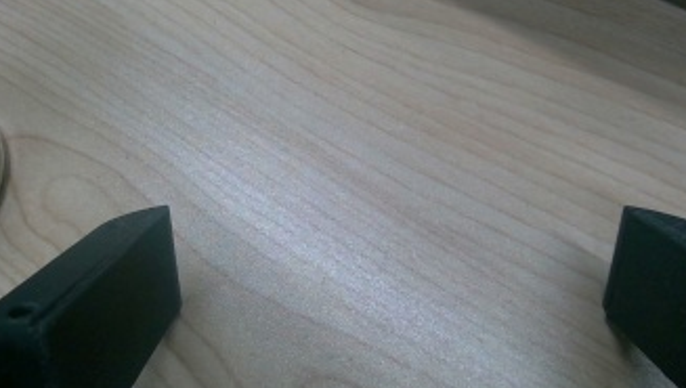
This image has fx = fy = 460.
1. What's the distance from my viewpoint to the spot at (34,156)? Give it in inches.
The spot at (34,156) lies at roughly 5.6 inches from the camera.
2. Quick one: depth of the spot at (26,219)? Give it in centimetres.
From the lens, the spot at (26,219) is about 13.2 centimetres away.
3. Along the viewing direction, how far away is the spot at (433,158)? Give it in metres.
Along the camera's viewing axis, the spot at (433,158) is 0.135 metres out.
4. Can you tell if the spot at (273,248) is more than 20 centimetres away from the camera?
No
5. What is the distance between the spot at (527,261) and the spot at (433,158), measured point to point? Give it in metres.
distance from the spot at (527,261) to the spot at (433,158) is roughly 0.039 metres
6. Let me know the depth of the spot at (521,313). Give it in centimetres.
The spot at (521,313) has a depth from the camera of 11.3 centimetres.
